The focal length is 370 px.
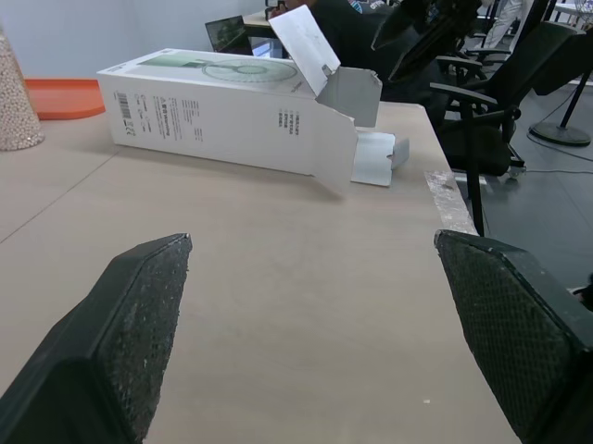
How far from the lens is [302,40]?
0.384 metres

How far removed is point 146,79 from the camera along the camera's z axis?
0.368 metres

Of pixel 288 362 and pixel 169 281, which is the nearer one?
pixel 169 281

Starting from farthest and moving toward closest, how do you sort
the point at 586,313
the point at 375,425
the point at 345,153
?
the point at 345,153 → the point at 375,425 → the point at 586,313

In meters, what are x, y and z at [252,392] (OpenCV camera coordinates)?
(-0.023, 0.092, 0.196)

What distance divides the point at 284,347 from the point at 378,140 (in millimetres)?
342

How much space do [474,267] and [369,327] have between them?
16.7 centimetres

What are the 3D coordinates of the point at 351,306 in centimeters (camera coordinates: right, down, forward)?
(3.9, 5.9, 25.4)

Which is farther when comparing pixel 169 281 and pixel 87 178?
pixel 87 178

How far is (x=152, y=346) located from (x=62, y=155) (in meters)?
0.447

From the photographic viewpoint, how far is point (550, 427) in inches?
2.40

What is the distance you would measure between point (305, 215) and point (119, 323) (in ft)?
0.954

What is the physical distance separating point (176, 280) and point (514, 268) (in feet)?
0.245

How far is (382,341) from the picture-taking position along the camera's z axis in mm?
229

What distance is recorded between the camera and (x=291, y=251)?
0.302 m

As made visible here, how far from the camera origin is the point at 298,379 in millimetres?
204

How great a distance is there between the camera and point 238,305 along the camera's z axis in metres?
0.249

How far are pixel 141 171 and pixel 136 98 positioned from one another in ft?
0.254

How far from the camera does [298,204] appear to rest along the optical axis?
1.192 ft

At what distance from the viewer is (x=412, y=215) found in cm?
35.7

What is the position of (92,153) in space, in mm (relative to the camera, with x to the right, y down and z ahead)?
(-245, -83, 437)

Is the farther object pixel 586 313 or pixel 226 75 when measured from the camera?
pixel 226 75

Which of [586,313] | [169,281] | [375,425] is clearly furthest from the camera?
[375,425]
